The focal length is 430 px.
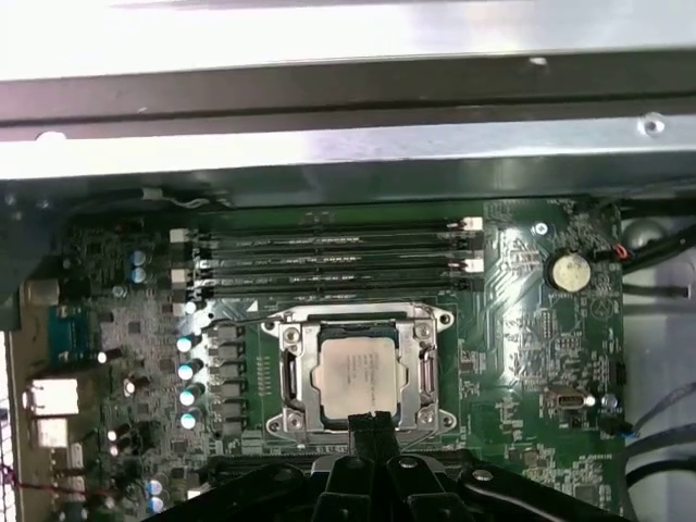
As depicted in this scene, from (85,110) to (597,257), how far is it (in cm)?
23.6

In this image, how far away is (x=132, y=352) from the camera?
23.5 centimetres

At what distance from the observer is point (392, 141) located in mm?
81

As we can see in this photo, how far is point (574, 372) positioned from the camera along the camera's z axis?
231 mm

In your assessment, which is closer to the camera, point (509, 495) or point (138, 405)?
point (509, 495)

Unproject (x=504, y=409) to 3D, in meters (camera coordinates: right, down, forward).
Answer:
(0.086, 0.078, 0.232)

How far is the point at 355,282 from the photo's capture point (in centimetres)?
23.0

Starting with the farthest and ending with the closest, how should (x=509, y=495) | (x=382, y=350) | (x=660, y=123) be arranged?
1. (x=382, y=350)
2. (x=509, y=495)
3. (x=660, y=123)

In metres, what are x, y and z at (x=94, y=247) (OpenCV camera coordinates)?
(-0.138, -0.010, 0.234)

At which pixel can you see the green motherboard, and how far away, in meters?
[512, 325], 0.231 meters

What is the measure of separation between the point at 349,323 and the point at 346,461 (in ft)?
0.38

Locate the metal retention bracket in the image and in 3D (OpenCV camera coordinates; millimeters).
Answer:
(290,375), at (-29, 59, 230)

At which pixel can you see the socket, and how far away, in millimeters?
(361, 369), 225 millimeters

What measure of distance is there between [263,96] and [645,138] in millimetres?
72

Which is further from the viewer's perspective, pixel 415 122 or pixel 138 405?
pixel 138 405

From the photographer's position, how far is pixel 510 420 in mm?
233

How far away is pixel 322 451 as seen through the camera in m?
0.23

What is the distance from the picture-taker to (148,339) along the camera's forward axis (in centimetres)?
23.5

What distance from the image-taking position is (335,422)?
0.23 metres

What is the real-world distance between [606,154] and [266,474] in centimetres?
10.3
